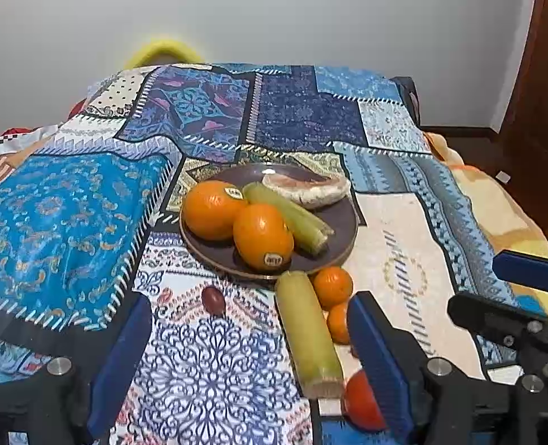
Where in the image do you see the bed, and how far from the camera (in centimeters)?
(53, 228), 30.4 centimeters

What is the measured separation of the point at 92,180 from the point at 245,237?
8.28 inches

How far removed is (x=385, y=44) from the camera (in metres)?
1.473

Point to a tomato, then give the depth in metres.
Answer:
[360, 400], 0.211 metres

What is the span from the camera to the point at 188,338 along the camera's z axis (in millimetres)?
270

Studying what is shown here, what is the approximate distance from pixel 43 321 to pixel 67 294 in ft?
0.123

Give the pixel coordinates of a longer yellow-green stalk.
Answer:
(310, 335)

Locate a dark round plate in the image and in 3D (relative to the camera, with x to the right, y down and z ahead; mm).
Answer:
[342, 239], at (72, 18, 362)

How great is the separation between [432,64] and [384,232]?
5.451 feet

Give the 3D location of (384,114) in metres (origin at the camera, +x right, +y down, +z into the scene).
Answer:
(0.219, -0.210, 0.634)

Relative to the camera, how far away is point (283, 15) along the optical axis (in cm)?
126.7

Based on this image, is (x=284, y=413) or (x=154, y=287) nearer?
(x=284, y=413)

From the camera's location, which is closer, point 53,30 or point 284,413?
point 284,413

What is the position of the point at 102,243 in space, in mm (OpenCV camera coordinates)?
(-175, 23, 325)

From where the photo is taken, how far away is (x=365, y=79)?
69.3cm

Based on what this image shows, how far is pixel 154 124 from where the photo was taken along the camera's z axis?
19.11 inches

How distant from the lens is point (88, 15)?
102.7 centimetres

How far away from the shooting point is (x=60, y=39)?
3.420 feet

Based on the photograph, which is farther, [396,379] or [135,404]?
[135,404]

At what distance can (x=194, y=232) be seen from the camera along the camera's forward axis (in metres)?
0.343

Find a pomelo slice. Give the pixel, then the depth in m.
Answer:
(310, 188), 0.396 m

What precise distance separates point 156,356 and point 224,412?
71 millimetres
